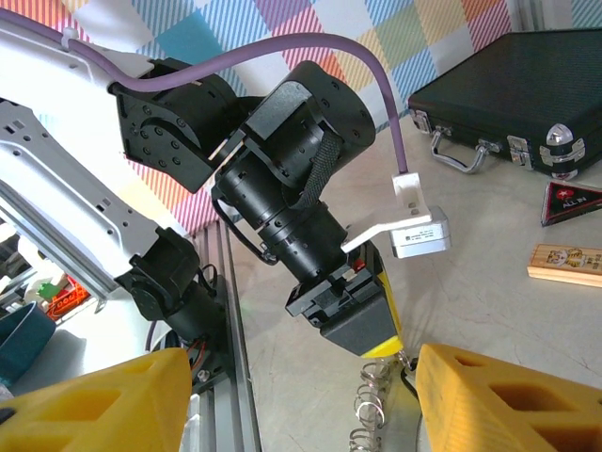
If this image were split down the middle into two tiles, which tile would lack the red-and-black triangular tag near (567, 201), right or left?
left
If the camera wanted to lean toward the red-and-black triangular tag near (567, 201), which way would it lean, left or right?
right
